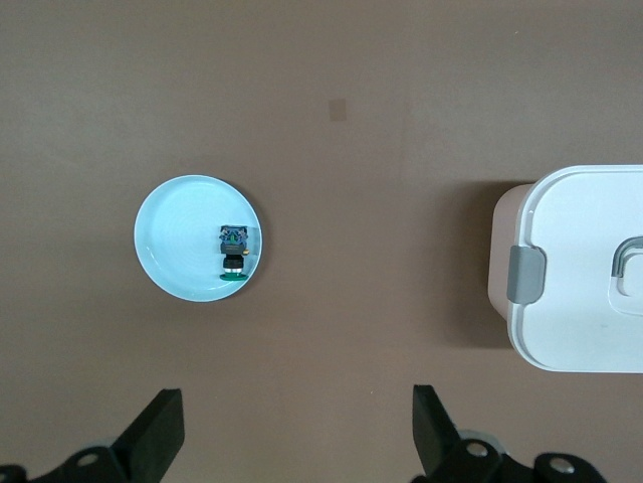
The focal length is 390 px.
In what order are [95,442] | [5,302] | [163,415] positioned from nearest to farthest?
[163,415], [5,302], [95,442]

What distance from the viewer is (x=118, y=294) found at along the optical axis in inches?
23.33

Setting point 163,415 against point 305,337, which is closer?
point 163,415

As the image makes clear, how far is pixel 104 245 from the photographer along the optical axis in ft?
1.904

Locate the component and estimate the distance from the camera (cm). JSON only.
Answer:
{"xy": [234, 252], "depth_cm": 55.0}

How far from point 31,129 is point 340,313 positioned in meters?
0.521

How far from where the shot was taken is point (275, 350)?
0.605 metres

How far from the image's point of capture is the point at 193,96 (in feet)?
1.784

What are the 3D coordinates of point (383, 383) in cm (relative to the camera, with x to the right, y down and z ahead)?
(9.2, 21.8, 61.3)

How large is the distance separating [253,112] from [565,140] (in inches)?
17.46

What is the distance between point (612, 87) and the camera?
0.537 metres

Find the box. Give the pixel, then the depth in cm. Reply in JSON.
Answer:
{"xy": [583, 273], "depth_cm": 42.0}

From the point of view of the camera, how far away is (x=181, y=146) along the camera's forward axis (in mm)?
555

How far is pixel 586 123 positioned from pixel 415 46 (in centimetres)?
26.5

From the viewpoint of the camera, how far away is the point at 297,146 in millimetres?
554

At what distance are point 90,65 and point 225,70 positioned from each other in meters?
0.189

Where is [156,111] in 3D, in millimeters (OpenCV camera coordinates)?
(-238, -190, 547)

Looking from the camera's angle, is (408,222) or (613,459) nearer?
(408,222)

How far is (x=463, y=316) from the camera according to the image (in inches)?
23.38
